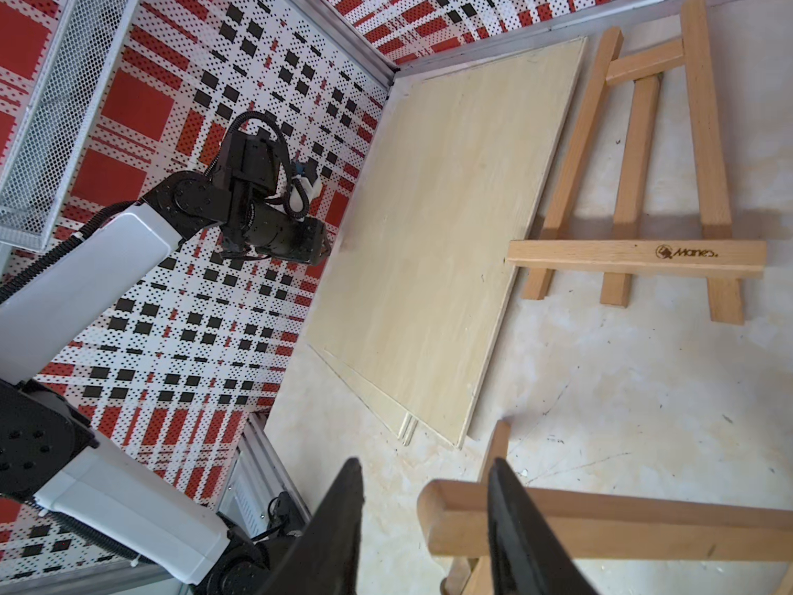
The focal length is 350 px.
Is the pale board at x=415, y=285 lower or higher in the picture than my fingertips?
Higher
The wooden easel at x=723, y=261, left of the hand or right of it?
Right
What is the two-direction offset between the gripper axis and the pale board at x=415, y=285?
Left: 0.6 cm, down: 14.1 cm
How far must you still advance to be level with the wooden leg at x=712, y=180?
About 22.4 cm
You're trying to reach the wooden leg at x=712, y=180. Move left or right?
Right
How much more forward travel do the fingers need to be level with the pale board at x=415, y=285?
About 38.7 cm
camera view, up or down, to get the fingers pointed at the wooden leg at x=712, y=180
Up
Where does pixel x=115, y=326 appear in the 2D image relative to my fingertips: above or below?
Above
